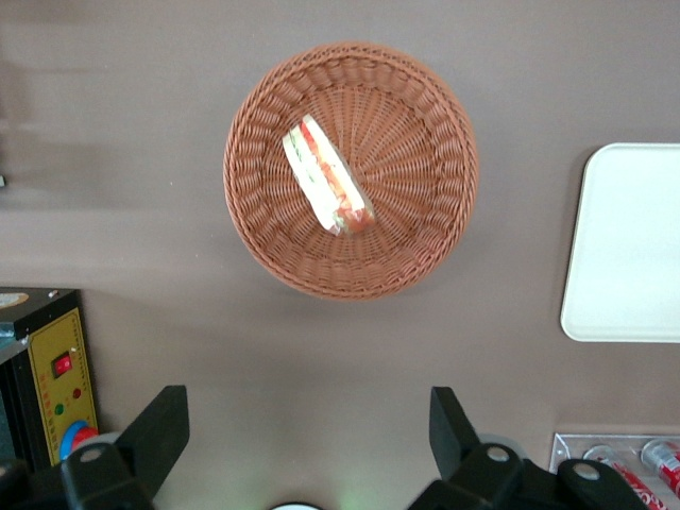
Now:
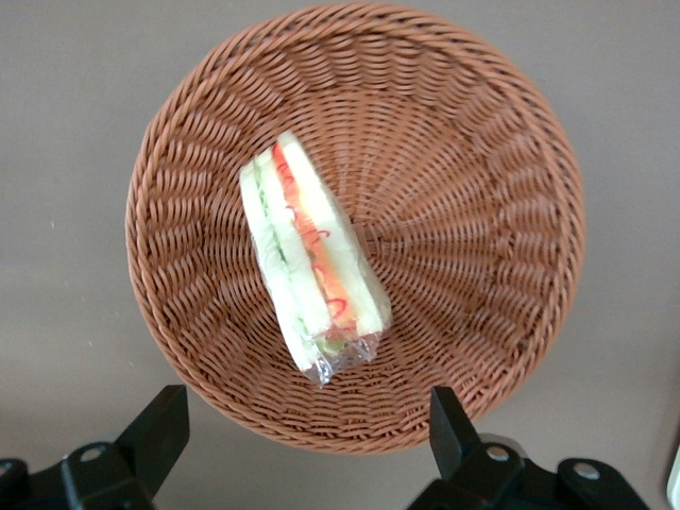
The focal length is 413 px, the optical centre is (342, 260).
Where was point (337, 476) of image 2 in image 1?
[353, 329]
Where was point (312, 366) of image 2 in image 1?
[333, 226]
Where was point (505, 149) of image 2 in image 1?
[431, 113]
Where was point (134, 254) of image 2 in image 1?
[229, 190]
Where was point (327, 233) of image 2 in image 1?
[334, 165]
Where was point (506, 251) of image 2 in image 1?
[440, 174]
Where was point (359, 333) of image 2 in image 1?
[353, 210]
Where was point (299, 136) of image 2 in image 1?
[314, 116]
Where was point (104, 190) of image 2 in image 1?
[200, 159]
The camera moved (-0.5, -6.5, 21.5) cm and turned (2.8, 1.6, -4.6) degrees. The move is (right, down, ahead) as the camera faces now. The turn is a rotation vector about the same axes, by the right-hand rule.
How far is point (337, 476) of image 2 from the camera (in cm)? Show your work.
Same point in image 1: (353, 329)
Lens distortion: small
Without the rotation = (353, 329) rotated by (-2.8, -1.6, 4.6) degrees = (335, 350)
Parallax in y = 350 - 476 = -126 px
Pixels from centre = 350 - 260 = 90 px
Depth = (focal length * move down - pixels from centre * move ahead) / parallax = (413 * (-6.5) - 90 * 21.5) / (-126) = (-2684.5 - 1935) / (-126) = -4619.5 / (-126) = 36.7 cm
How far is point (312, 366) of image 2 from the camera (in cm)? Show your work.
Same point in image 1: (333, 226)
Lens distortion: small
Without the rotation = (333, 226) rotated by (-2.8, -1.6, 4.6) degrees = (323, 245)
Parallax in y = 245 - 366 = -121 px
Pixels from centre = 245 - 260 = -15 px
Depth = (focal length * move down - pixels from centre * move ahead) / parallax = (413 * (-6.5) - (-15) * 21.5) / (-121) = (-2684.5 - (-322.5)) / (-121) = -2362 / (-121) = 19.5 cm
